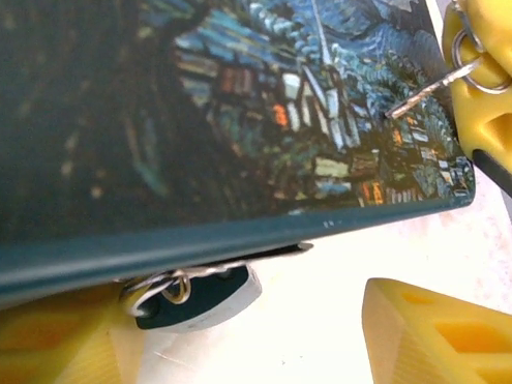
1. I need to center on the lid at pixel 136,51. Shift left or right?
Left for the lid at pixel 136,51.
